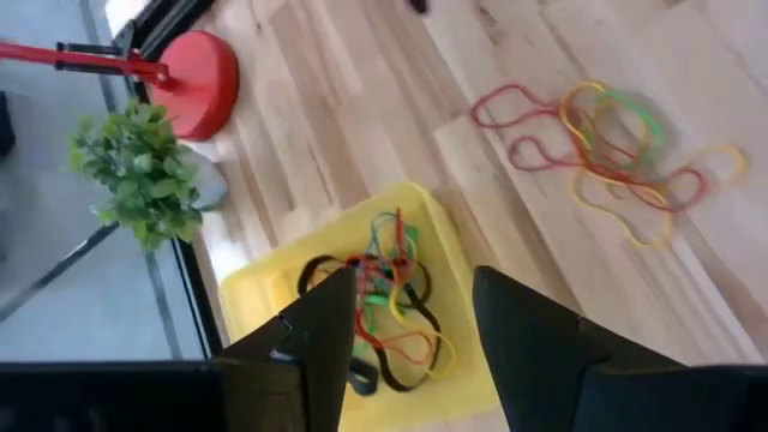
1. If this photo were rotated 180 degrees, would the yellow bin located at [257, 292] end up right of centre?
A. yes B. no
A.
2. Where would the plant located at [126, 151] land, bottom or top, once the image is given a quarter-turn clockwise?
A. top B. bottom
A.
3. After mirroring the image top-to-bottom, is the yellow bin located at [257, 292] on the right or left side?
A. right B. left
B.
